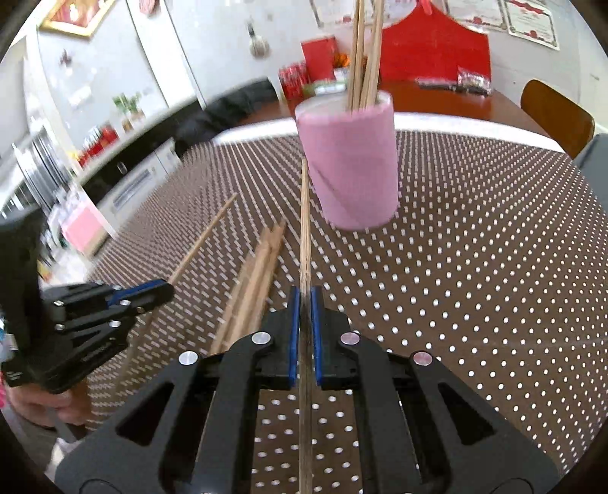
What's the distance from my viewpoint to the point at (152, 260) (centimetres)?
roughly 27.1 centimetres

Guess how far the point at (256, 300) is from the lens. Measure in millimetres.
roughly 188 millimetres

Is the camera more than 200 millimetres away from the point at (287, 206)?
yes

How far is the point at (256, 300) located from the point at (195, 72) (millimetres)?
roughly 1478 millimetres

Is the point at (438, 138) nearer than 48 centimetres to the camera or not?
yes

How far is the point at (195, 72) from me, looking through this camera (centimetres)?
roughly 104.2 centimetres

